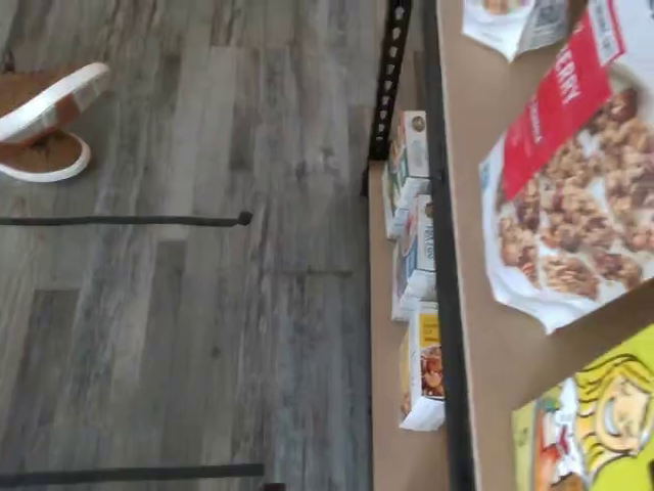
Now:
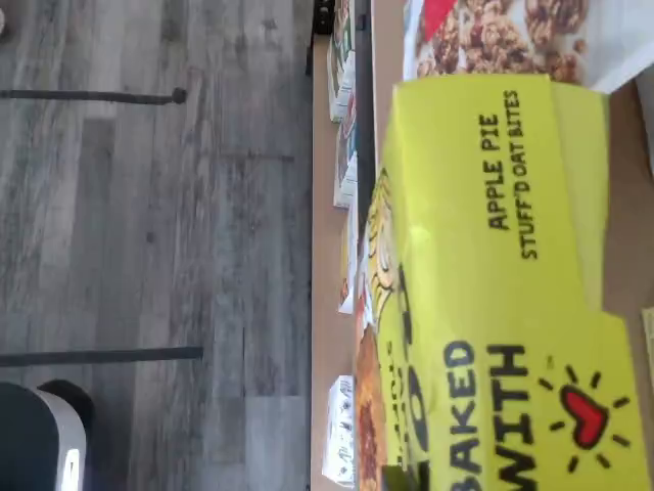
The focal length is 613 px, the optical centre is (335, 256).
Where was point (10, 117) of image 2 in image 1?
[90, 240]
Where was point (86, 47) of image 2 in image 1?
[161, 177]
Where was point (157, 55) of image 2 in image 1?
[226, 182]
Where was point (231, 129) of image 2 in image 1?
[292, 247]
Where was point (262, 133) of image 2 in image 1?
[321, 251]
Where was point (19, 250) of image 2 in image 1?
[93, 365]
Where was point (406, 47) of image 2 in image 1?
[485, 202]
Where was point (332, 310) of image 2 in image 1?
[393, 426]
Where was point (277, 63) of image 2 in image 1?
[334, 186]
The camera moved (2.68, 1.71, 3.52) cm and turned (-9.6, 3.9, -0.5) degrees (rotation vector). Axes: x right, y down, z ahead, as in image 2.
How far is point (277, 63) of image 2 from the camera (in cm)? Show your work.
Same point in image 1: (334, 186)
Lens distortion: small
Corrected for the turn = (334, 186) rotated by (9.6, -3.9, 0.5) degrees = (292, 78)
Parallax in x = 292 − 277 = 15 px
Pixels from centre = 292 − 335 = -43 px
Depth = (focal length × move right − pixels from centre × move ahead) ÷ parallax = (613 × 2.68 − (-43) × 3.52) ÷ 15 = (1642.84 − (-151.36)) ÷ 15 = 1794.2 ÷ 15 = 119.6 cm
